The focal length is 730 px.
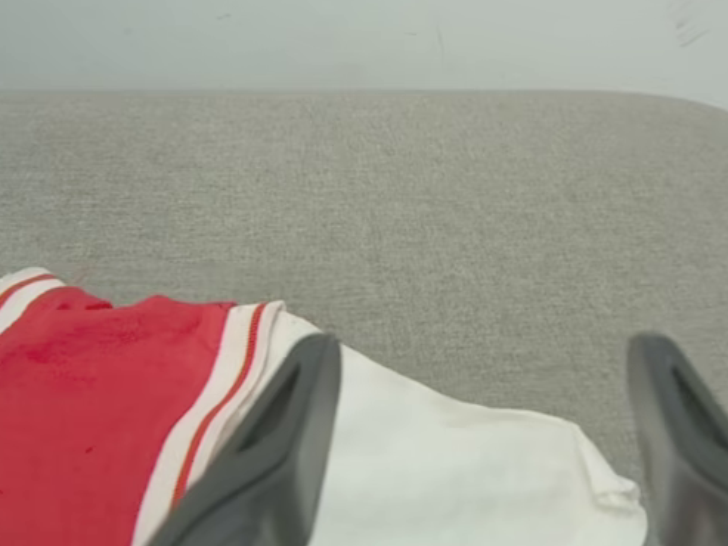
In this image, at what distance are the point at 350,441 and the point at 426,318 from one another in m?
0.06

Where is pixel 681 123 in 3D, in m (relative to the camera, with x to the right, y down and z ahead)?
(0.183, -0.087, 0.398)

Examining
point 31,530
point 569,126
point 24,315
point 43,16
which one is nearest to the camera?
point 31,530

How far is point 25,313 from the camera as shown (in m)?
0.24

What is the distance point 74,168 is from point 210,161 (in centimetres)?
5.6

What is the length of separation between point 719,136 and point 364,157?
0.685ft

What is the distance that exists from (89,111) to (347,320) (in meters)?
0.21

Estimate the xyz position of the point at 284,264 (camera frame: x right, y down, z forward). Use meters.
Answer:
(-0.029, -0.003, 0.276)

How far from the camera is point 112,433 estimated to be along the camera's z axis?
209 millimetres

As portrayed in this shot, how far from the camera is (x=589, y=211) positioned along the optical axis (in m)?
0.31

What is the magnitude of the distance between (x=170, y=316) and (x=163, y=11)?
0.38 m

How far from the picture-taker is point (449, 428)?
212 millimetres

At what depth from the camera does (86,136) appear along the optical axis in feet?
1.18

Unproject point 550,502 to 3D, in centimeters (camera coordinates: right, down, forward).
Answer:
(5.3, 6.5, 19.5)

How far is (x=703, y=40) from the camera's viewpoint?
1.910 feet

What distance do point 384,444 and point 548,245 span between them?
4.91 inches

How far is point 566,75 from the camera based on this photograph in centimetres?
59.4

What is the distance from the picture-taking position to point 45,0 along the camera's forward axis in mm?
544

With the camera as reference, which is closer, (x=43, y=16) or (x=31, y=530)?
(x=31, y=530)

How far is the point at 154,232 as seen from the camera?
0.953ft

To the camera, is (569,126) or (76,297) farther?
(569,126)

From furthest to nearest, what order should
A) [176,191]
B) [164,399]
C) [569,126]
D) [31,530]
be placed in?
[569,126] → [176,191] → [164,399] → [31,530]

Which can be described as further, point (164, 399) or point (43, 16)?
point (43, 16)
